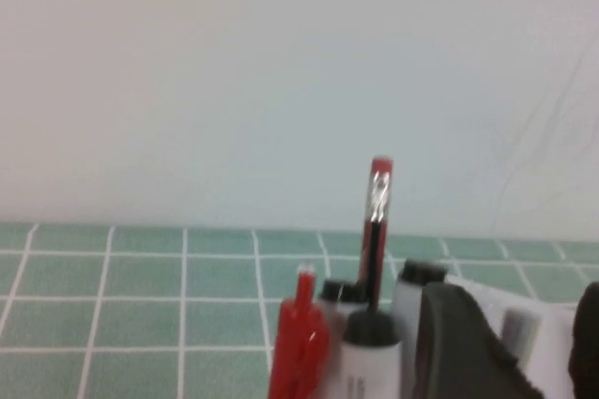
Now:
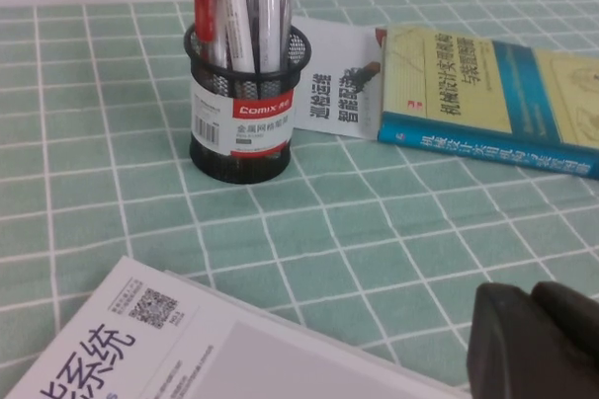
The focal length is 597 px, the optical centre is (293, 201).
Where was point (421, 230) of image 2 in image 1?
out of view
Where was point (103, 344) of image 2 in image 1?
out of view
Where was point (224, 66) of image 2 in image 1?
out of view
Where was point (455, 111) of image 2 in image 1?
out of view
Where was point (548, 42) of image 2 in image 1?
out of view
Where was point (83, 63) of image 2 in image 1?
[69, 357]
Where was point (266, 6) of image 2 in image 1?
out of view
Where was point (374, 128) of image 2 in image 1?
out of view
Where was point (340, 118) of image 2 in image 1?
out of view
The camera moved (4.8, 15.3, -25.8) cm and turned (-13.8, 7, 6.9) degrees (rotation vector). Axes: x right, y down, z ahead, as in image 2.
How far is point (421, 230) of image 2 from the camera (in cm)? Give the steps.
In image 1: out of view, so can't triangulate
Depth by eye ≈ 45.7 cm
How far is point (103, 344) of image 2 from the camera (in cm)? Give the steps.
In image 1: out of view, so can't triangulate
Depth by eye ≈ 33.8 cm
